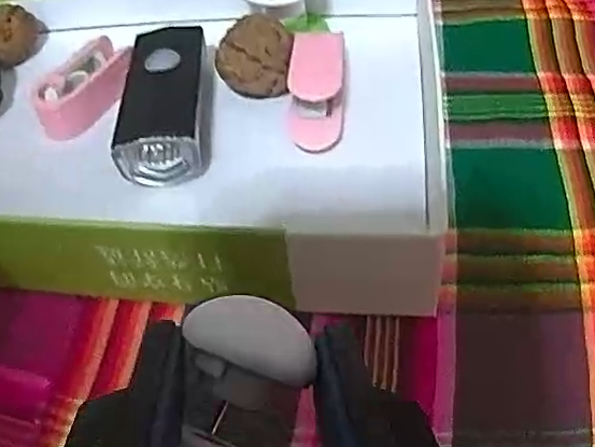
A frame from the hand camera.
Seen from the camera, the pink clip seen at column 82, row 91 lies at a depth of 23.7 cm.
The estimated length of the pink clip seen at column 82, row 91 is 4.4 cm.
